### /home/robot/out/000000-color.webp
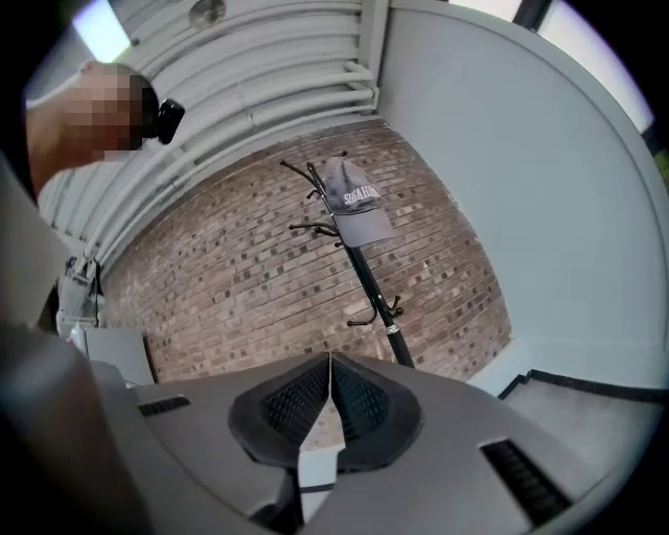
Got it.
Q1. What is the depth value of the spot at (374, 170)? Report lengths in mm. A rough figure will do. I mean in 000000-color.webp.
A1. 1030 millimetres

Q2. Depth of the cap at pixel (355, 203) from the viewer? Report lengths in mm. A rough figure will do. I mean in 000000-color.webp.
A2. 350 millimetres

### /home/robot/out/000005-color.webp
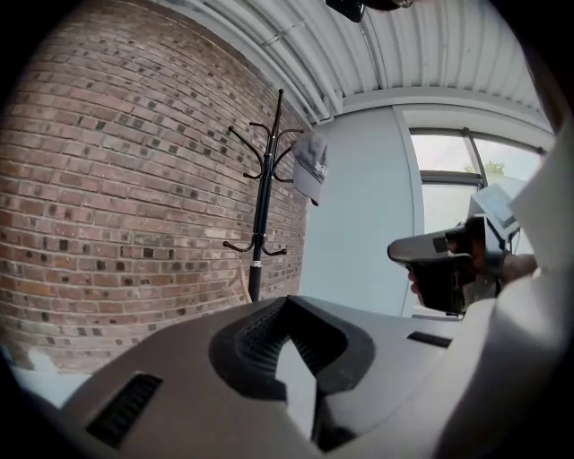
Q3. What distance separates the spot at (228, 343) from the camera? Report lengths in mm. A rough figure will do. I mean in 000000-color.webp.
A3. 798 millimetres

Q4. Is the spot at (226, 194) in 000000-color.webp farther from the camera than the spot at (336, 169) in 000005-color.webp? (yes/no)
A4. no

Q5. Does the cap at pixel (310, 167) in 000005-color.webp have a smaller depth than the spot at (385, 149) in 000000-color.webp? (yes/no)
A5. yes

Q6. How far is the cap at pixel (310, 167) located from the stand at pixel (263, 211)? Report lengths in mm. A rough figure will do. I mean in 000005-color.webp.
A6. 263 millimetres

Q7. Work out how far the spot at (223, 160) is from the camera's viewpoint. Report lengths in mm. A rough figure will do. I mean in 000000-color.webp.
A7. 1044 millimetres

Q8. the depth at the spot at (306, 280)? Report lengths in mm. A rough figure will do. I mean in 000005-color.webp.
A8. 1486 millimetres

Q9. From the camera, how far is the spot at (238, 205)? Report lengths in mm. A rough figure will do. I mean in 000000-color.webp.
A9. 995 millimetres

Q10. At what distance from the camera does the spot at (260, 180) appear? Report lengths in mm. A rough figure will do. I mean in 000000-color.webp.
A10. 1035 millimetres

